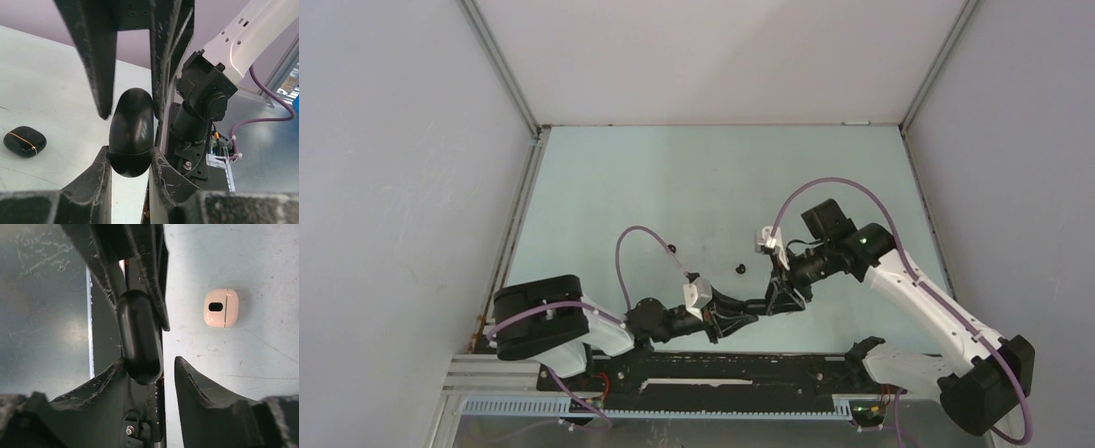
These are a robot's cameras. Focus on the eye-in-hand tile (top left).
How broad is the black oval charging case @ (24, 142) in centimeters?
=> 5.3 cm
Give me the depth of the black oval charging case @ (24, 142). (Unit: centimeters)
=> 30.6 cm
